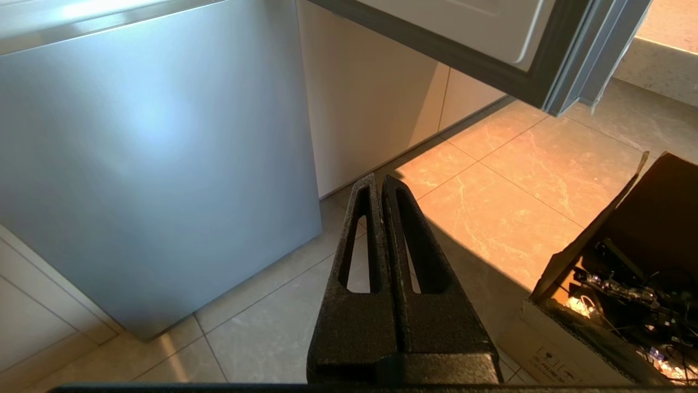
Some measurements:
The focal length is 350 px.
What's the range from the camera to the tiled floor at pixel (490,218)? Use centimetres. The z-distance from the camera to the tiled floor at pixel (490,218) is 122.4 centimetres.
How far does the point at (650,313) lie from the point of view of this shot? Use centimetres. Looking through the camera, the point at (650,313) is about 93.1 centimetres away.
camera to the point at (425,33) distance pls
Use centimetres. The point at (425,33) is at a depth of 38.1 centimetres.
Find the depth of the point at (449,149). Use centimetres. From the viewpoint of this photo, the point at (449,149) is 148.0 centimetres away.
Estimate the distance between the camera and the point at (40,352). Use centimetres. The image puts the point at (40,352) at a depth of 86.6 centimetres.
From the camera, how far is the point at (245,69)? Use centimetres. The range from the camera to the point at (245,69) is 69.1 centimetres.
